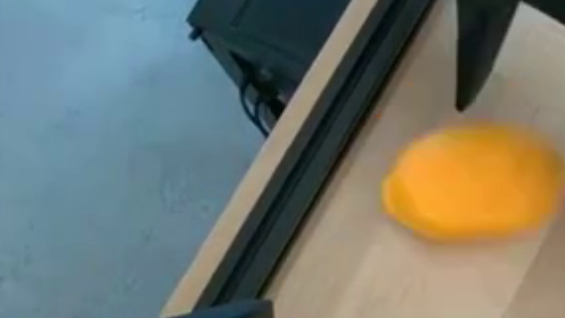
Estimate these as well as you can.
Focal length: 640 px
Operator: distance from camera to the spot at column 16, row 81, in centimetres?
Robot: It's 132.3 centimetres away.
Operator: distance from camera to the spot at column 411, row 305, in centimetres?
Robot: It's 27.8 centimetres away.
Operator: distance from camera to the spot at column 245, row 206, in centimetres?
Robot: It's 29.8 centimetres away.
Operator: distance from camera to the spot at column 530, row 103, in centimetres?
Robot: It's 29.3 centimetres away.
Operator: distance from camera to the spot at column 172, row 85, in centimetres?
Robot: It's 124.8 centimetres away.
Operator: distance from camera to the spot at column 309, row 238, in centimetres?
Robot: It's 29.7 centimetres away.
